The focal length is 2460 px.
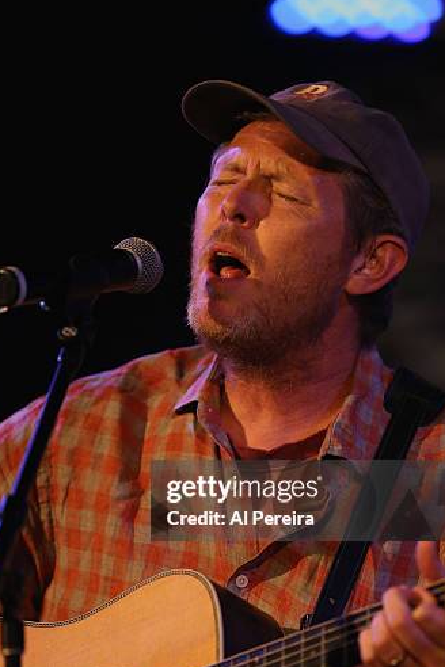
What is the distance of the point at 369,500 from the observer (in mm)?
6169

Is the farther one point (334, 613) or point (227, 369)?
point (227, 369)

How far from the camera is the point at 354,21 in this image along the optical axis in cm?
948

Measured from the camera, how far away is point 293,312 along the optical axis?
22.2 ft

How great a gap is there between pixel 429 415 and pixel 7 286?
2156 millimetres

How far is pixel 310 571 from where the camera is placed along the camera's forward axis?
6.09 m

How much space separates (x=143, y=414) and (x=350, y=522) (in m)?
1.11

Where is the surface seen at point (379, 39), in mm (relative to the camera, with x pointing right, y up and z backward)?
(606, 1136, -9516)

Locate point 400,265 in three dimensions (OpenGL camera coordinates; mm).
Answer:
(524, 201, -7212)

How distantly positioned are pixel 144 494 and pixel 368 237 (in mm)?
1048

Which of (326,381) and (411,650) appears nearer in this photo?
(411,650)

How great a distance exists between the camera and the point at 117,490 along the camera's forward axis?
6.69 m

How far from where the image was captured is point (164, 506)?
6541 millimetres

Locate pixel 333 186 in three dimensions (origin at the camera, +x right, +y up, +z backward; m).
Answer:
(0.31, 0.41, -6.87)

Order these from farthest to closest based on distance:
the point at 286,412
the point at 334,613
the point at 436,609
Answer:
the point at 286,412
the point at 334,613
the point at 436,609

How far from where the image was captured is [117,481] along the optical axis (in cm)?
671

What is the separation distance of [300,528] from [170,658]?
798 millimetres

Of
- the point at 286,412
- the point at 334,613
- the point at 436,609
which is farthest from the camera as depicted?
the point at 286,412

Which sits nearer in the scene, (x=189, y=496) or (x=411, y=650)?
(x=411, y=650)

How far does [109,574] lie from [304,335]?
2.97 ft

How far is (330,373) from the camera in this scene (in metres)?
6.93

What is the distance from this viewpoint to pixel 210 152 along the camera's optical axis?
956 centimetres

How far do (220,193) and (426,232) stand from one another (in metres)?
2.52
